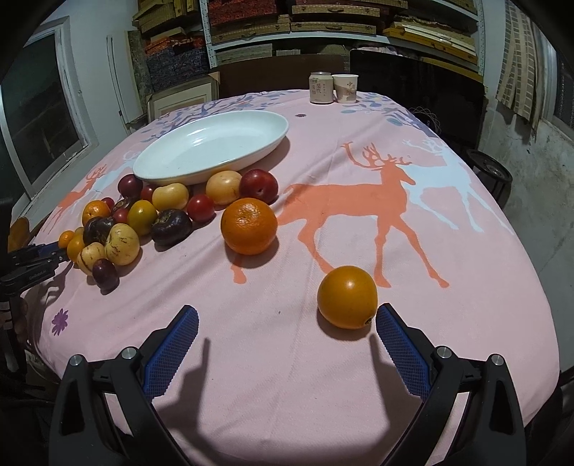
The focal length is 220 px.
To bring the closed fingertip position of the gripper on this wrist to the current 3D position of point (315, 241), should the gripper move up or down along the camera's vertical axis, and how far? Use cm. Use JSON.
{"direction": "up", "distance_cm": 3.9}

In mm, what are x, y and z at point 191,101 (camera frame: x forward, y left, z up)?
(1200, 679, 1003)

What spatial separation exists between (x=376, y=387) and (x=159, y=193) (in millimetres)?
258

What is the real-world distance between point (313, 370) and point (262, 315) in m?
0.050

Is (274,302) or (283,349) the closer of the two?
(283,349)

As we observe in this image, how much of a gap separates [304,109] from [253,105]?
161 millimetres

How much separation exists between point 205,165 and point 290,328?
257 mm

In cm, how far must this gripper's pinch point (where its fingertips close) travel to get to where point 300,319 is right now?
1.6

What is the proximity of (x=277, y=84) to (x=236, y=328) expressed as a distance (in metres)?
1.489

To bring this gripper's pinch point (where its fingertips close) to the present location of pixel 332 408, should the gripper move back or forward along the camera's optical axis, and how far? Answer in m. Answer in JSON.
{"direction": "back", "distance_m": 0.035}

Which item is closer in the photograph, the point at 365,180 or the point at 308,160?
the point at 365,180

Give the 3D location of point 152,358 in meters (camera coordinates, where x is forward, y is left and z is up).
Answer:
(0.062, 0.050, -0.042)

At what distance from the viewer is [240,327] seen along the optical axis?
0.136 m

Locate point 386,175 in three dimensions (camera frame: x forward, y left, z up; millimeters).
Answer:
(245, -122, 86)

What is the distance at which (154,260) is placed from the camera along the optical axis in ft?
0.602

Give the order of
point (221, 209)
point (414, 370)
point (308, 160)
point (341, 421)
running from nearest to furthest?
point (414, 370) → point (341, 421) → point (221, 209) → point (308, 160)

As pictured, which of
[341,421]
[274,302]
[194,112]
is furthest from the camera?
[194,112]

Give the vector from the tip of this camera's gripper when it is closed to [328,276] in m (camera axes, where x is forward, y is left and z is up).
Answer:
(0.000, -0.023, 0.017)

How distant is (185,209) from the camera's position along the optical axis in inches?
9.04

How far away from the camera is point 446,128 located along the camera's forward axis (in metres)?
1.063

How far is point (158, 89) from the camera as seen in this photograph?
1239 mm

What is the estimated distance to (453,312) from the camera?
0.122 meters

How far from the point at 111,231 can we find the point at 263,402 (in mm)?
200

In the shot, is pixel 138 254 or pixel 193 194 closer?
pixel 138 254

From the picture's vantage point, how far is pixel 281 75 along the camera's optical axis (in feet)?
3.648

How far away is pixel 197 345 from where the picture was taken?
12.6cm
